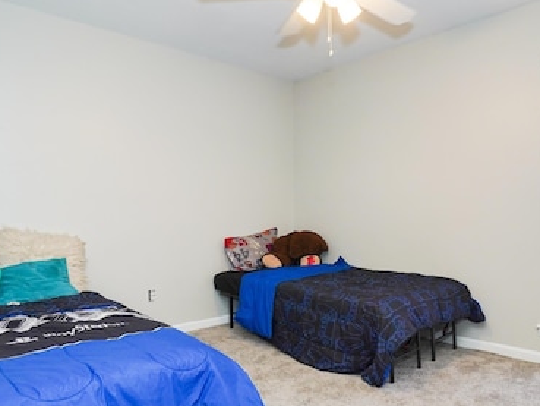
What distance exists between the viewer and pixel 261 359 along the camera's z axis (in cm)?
335

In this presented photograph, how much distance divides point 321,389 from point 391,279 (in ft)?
3.90

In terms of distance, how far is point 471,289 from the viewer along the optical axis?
3386mm

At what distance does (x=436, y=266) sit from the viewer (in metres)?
3.65

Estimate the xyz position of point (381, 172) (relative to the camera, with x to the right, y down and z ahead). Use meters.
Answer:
(1.09, -0.30, 4.13)

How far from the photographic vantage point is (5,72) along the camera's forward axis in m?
3.43

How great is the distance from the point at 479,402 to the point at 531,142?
187cm

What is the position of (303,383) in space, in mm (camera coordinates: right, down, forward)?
(235, 1200, 2869)

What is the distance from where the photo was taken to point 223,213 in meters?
4.53

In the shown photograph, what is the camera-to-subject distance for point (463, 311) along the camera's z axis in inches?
127

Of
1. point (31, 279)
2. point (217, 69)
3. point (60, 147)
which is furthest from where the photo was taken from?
point (217, 69)

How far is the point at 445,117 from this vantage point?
3605mm

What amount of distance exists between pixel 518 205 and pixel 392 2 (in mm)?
1795

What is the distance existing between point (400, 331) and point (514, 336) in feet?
3.71

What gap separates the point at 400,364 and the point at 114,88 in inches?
128

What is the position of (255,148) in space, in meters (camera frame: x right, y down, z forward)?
(-0.14, -0.59, 4.83)

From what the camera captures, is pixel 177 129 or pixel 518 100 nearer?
pixel 518 100

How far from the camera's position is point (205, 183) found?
174 inches

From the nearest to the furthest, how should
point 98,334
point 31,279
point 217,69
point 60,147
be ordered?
point 98,334, point 31,279, point 60,147, point 217,69

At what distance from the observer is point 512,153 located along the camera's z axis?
10.4 ft

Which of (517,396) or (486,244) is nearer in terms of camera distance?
(517,396)

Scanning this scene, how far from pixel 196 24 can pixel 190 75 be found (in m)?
0.74

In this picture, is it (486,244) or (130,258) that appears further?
(130,258)
